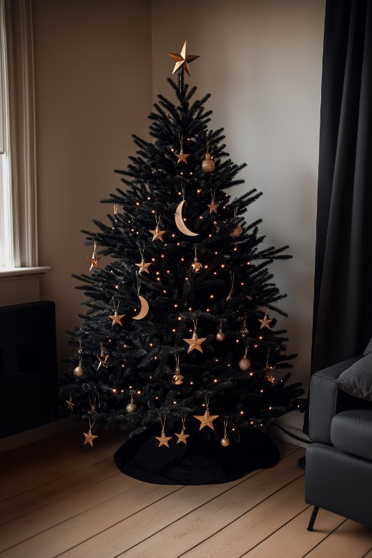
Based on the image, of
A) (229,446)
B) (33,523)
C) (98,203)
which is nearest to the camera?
(33,523)

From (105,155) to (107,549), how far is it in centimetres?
198

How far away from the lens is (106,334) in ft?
7.99

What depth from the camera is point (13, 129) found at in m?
2.67

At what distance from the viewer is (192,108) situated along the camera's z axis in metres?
2.35

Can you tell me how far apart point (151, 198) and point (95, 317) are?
58cm

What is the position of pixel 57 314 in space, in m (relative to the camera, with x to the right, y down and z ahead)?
(-0.67, 0.18, 2.96)

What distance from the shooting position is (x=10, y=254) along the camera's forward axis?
9.00 ft

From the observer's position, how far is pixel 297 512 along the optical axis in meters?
2.24

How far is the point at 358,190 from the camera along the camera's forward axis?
2.45 m

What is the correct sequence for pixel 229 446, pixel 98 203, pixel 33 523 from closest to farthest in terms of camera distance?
1. pixel 33 523
2. pixel 229 446
3. pixel 98 203

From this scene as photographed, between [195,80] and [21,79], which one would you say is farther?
[195,80]

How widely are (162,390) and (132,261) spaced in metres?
0.55

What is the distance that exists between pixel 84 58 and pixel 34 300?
1.29m

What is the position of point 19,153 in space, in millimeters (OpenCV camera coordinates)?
(-792, -595, 2713)

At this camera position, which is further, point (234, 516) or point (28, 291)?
point (28, 291)

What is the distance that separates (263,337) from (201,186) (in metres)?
0.70

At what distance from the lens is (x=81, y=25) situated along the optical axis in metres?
2.96

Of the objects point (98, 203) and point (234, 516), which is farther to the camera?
point (98, 203)

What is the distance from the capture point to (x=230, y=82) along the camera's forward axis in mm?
3020

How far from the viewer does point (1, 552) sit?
6.42 feet

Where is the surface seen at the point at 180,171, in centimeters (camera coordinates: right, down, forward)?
(-2, -45, 240)

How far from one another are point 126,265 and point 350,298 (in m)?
0.99
